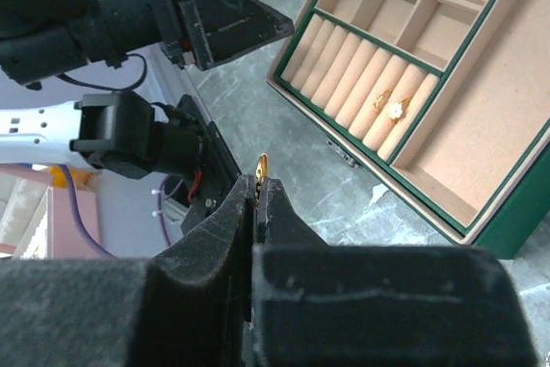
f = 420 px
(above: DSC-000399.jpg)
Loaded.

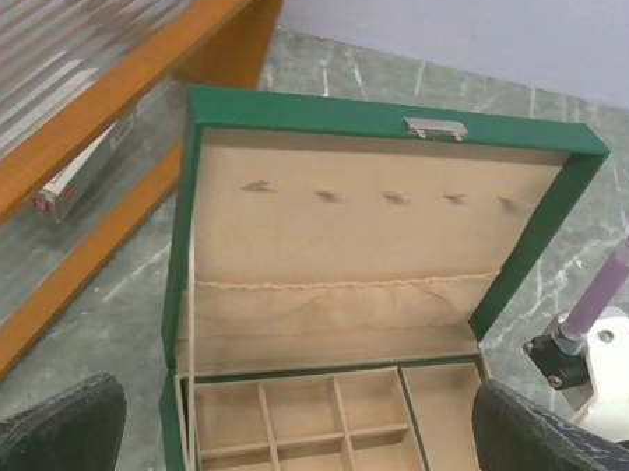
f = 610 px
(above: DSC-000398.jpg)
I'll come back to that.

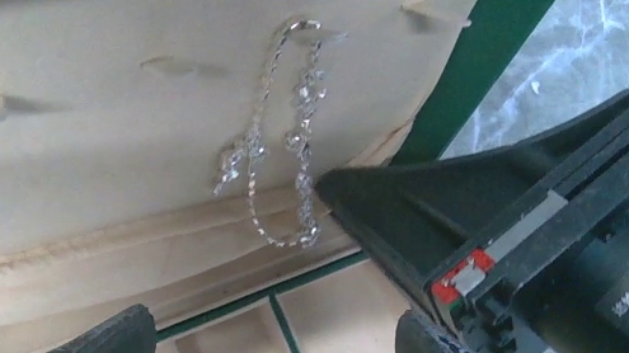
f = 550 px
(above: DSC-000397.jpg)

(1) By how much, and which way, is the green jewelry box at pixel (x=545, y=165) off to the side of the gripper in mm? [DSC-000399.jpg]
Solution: right by 140
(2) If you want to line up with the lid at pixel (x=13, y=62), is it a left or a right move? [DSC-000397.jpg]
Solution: left
